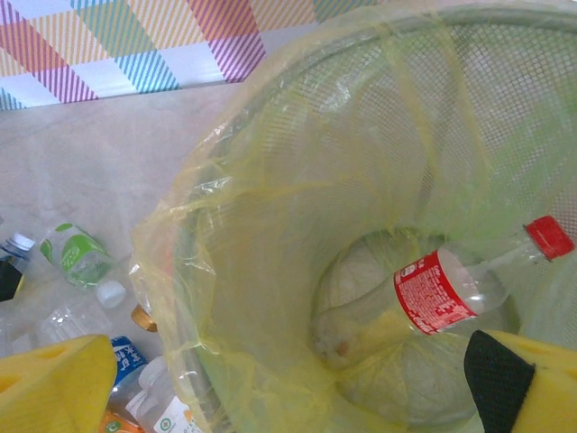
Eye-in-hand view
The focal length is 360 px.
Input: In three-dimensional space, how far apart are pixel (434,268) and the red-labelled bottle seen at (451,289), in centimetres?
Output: 2.0 centimetres
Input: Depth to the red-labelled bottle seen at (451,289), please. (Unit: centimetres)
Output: 28.0 centimetres
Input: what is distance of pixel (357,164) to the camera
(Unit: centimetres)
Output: 29.7 centimetres
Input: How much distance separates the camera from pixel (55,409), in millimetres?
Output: 71 millimetres
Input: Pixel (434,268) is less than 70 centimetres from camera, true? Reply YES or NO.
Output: YES
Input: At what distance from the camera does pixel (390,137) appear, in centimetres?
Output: 27.9 centimetres
